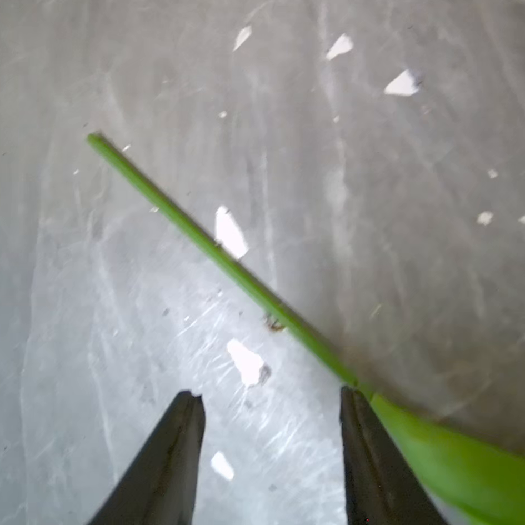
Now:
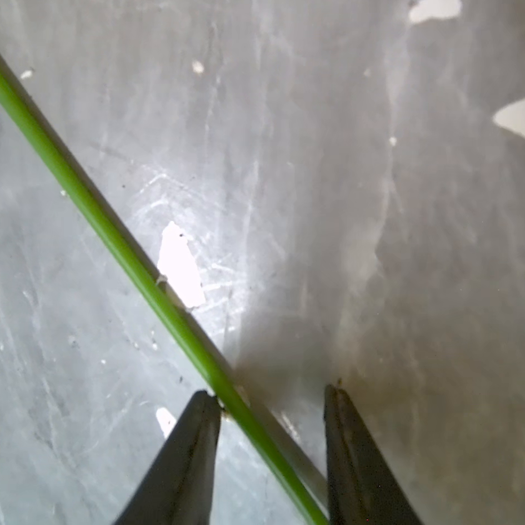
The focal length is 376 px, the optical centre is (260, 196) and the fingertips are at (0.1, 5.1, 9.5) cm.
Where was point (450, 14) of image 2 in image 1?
[347, 49]
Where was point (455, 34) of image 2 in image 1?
[353, 57]
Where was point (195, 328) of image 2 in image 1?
[245, 269]
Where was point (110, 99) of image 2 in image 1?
[175, 146]
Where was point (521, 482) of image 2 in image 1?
[482, 308]
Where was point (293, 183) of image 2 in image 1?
[287, 159]
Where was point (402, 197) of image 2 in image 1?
[350, 147]
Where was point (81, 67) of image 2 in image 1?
[158, 134]
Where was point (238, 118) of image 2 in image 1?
[249, 133]
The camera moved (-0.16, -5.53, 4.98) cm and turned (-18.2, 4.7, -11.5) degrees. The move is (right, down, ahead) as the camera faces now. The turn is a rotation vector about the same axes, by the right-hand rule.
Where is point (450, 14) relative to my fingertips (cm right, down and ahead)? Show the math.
Same point in image 1: (347, 49)
Lens distortion: small, but non-square pixels can throw off triangulation
Depth by eye ≈ 7.6 cm
Right of the camera ≈ 3.8 cm
Down from the camera ≈ -3.5 cm
From the fingertips = (right, down, depth) − fingertips = (3.8, -3.5, 7.6) − (0.1, 5.1, 9.5) = (3.7, -8.6, -1.9) cm
Between the fingers? no
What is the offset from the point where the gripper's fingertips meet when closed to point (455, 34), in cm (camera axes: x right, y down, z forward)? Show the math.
Same point in image 1: (353, 57)
Lens distortion: small, but non-square pixels can throw off triangulation
Depth by eye ≈ 7.6 cm
Right of the camera ≈ 3.9 cm
Down from the camera ≈ -3.1 cm
From the fingertips = (right, down, depth) − fingertips = (3.9, -3.1, 7.6) − (0.1, 5.1, 9.5) = (3.8, -8.2, -1.9) cm
Between the fingers? no
